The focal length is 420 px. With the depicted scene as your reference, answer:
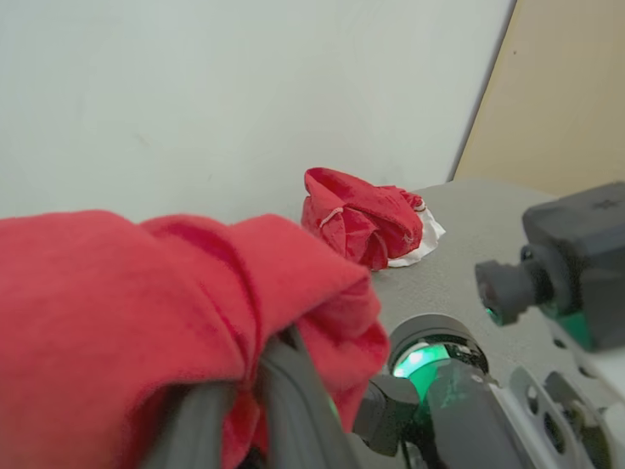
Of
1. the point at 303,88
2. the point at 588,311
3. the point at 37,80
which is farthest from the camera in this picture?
the point at 303,88

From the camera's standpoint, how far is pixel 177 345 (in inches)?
2.77

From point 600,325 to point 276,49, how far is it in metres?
0.834

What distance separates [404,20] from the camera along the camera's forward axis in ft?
3.705

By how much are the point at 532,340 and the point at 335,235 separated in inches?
9.82

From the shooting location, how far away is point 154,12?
24.13 inches

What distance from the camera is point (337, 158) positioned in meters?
1.151

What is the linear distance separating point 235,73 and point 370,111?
50.5cm

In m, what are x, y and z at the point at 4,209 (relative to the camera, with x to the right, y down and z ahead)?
(-0.448, -0.039, 0.534)

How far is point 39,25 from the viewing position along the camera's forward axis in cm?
49.2

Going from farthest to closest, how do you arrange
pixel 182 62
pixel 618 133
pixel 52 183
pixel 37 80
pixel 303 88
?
pixel 618 133
pixel 303 88
pixel 182 62
pixel 52 183
pixel 37 80

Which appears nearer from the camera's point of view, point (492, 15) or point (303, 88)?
point (303, 88)

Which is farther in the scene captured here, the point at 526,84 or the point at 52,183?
the point at 526,84

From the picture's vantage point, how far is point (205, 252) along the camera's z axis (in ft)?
0.285

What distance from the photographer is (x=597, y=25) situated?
1.432 meters

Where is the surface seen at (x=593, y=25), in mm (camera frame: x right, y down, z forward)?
(856, -644, 1438)

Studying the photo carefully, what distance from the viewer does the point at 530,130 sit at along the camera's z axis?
62.01 inches

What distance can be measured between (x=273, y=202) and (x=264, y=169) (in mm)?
102

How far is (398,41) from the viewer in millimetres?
1147

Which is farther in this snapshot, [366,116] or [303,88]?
[366,116]

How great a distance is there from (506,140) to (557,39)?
338mm

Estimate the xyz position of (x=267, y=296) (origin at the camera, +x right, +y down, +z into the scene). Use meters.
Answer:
(-0.009, 0.013, 0.083)

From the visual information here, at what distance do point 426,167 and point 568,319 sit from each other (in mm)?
1573
